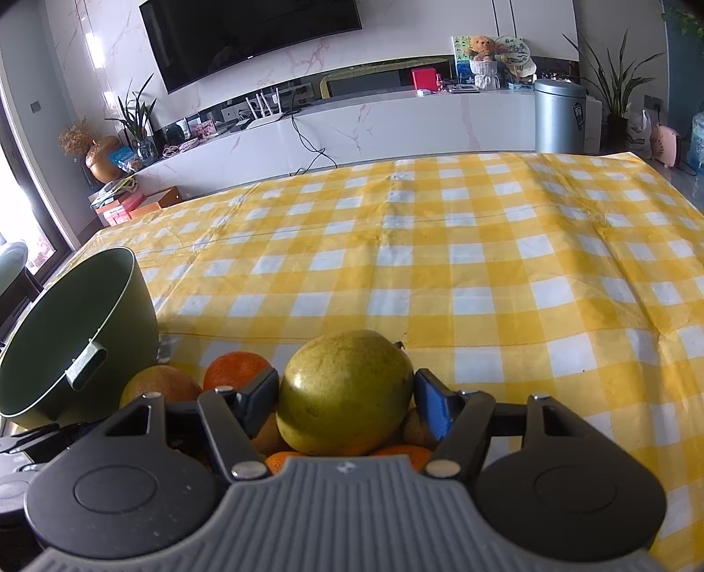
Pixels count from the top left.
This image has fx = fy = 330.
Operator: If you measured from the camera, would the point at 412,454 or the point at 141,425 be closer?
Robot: the point at 141,425
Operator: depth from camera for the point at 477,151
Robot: 4.7 ft
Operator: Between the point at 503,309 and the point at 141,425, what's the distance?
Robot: 0.7 ft
